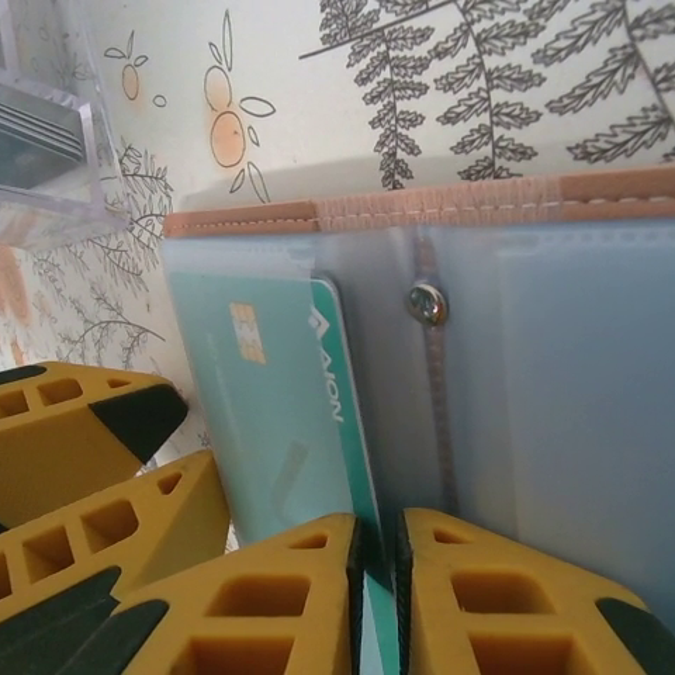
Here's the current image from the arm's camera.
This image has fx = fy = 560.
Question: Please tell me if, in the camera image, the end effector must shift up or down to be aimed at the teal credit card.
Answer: The answer is up.

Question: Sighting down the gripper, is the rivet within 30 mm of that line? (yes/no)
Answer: no

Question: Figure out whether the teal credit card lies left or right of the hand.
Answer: My answer: left.

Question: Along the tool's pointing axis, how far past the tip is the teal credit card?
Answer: Approximately 16 mm.

